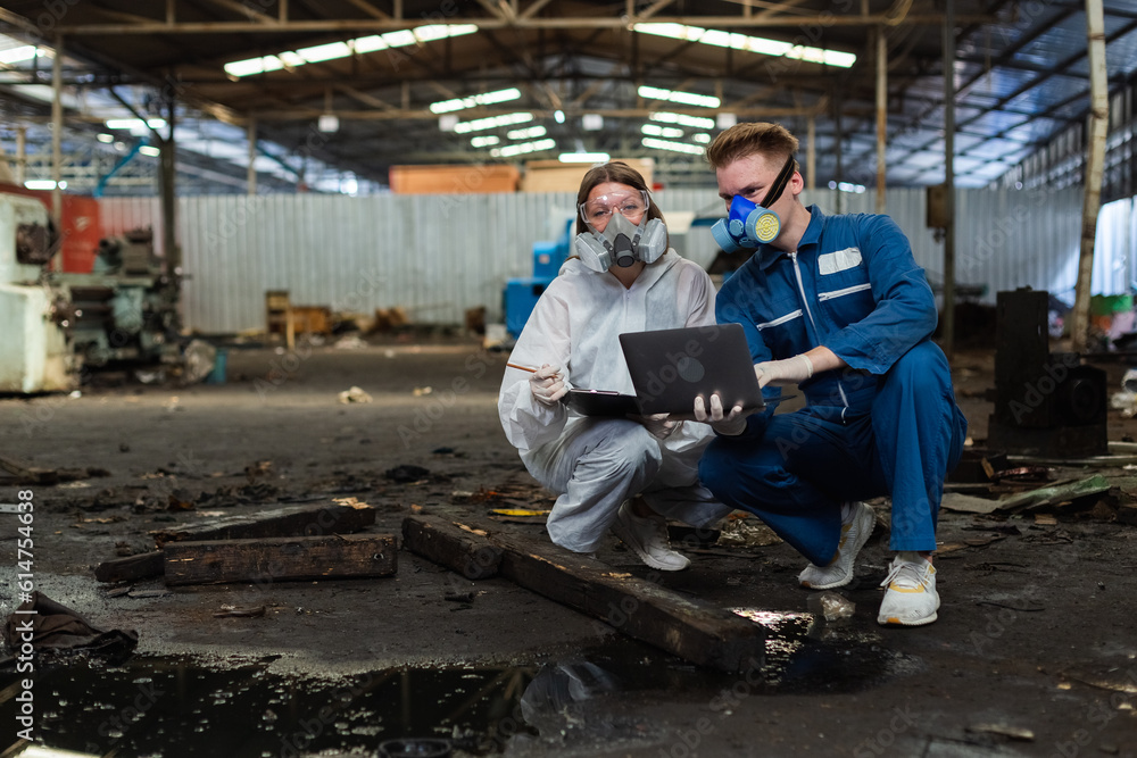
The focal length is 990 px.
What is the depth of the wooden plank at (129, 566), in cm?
329.3
